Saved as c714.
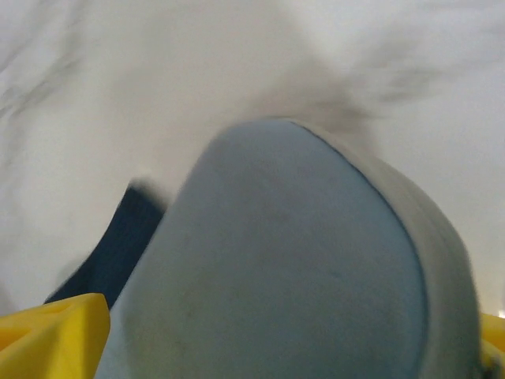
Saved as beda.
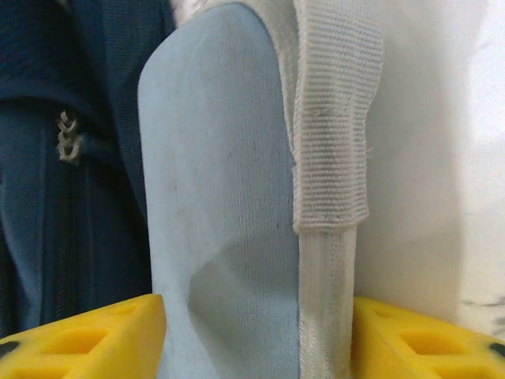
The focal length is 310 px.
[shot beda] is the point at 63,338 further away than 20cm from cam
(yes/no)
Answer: no
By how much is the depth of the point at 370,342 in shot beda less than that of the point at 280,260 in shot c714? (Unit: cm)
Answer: 2.2
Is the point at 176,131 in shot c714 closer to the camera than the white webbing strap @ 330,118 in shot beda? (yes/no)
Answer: no
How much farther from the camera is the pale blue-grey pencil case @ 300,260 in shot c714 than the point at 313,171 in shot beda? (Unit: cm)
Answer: 2.6
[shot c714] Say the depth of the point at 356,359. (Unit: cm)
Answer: 8.3
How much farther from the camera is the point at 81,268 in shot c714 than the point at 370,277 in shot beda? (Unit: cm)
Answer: 5.0
